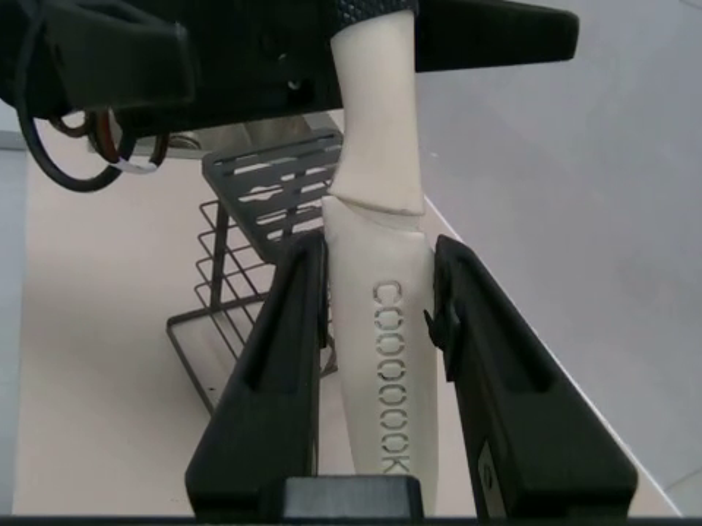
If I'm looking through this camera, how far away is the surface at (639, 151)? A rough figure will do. about 55 centimeters
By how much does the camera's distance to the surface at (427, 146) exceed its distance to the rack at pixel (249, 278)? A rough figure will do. about 33 centimeters
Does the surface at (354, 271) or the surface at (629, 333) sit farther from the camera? the surface at (629, 333)
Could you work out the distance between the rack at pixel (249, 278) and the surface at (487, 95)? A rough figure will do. about 48 centimeters
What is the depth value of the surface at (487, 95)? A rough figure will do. about 74 centimeters
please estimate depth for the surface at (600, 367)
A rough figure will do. about 56 centimeters
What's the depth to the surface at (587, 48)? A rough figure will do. about 59 centimeters
